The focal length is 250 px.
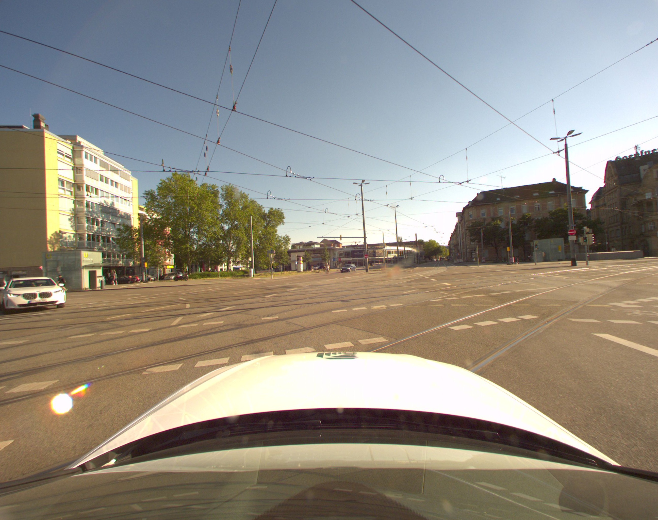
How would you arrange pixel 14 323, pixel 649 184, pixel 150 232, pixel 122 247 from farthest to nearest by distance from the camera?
pixel 649 184 → pixel 150 232 → pixel 122 247 → pixel 14 323

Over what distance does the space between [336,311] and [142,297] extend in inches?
610

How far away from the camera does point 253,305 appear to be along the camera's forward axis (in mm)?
10239

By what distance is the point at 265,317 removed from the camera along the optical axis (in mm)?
7664

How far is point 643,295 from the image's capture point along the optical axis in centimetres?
797

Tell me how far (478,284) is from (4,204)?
2327 inches

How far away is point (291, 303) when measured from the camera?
10.2 metres

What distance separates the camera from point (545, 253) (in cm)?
4493

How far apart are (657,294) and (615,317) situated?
16.2ft

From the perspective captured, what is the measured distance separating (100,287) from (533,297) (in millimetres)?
36652

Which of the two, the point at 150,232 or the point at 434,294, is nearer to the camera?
the point at 434,294

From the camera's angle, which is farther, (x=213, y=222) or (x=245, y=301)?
(x=213, y=222)

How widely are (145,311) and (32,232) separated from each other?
143 feet

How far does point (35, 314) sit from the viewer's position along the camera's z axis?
11290mm

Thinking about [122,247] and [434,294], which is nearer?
[434,294]

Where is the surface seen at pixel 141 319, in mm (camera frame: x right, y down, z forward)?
(-6502, 2035, 8311)

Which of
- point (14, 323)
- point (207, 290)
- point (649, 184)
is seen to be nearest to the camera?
point (14, 323)

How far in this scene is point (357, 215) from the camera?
65.8ft

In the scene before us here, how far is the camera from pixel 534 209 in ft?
203

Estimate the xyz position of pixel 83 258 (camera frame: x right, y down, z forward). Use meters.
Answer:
(-26.62, 0.01, 26.24)

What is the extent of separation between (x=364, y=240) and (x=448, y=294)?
1092 inches

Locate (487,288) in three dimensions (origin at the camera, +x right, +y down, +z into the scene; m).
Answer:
(7.35, 1.38, 11.73)

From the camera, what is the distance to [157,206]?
1860 inches
